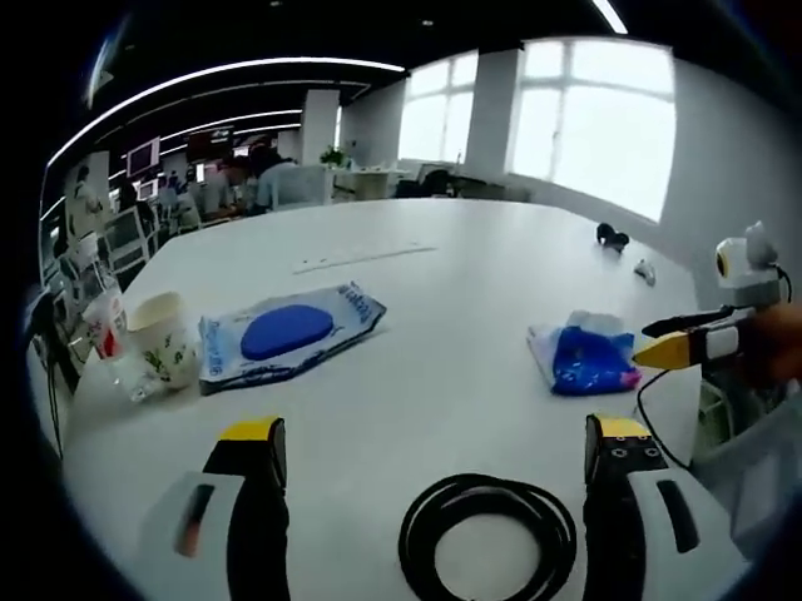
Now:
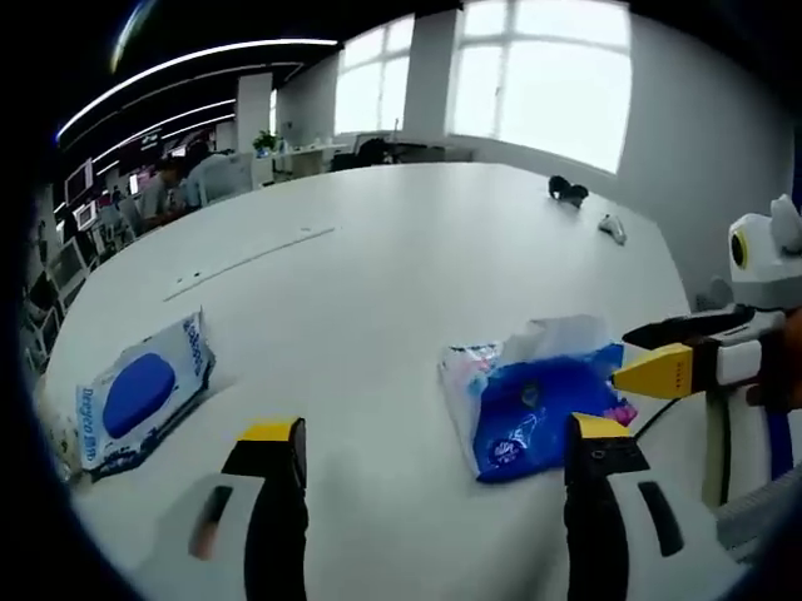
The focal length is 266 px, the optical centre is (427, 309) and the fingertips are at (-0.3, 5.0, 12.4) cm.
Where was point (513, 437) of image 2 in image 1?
[570, 371]
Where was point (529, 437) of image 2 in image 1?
[579, 373]
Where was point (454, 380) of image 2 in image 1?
[538, 341]
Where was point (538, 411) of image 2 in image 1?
[582, 363]
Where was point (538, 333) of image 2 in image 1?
[585, 316]
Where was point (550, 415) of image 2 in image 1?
[589, 367]
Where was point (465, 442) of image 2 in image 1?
[545, 371]
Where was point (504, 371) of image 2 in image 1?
[568, 332]
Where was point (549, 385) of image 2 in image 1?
[588, 351]
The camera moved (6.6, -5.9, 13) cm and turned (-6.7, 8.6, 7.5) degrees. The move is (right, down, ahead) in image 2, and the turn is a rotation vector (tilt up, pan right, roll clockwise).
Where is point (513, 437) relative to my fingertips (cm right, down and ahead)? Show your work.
Same point in image 1: (570, 371)
Lens distortion: noticeable, but triangulation still works here
With the camera's turn undone = (570, 371) rotated by (6.7, -8.6, -7.5) degrees = (525, 321)
Shift in y = 321 − 437 = -116 px
Pixels from centre = 321 − 309 = 12 px
Depth = (focal length × move down − pixels from centre × move ahead) ÷ shift = (266 × (-5.9) − 12 × 13) ÷ (-116) = (-1569.4 − 156) ÷ (-116) = -1725.4 ÷ (-116) = 14.9 cm
Right of the camera ≈ 5.4 cm
Down from the camera ≈ 8.2 cm
From the fingertips = (right, down, depth) − fingertips = (5.4, 8.2, 14.9) − (-0.3, 5.0, 12.4) = (5.7, 3.2, 2.5) cm
Between the fingers? no
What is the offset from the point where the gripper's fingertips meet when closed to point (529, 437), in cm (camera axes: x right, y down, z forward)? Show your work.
Same point in image 1: (579, 373)
Lens distortion: too large to triangulate
Depth ≈ 14.0 cm
Right of the camera ≈ 6.2 cm
Down from the camera ≈ 7.8 cm
From the fingertips = (right, down, depth) − fingertips = (6.2, 7.8, 14.0) − (-0.3, 5.0, 12.4) = (6.5, 2.8, 1.6) cm
Between the fingers? no
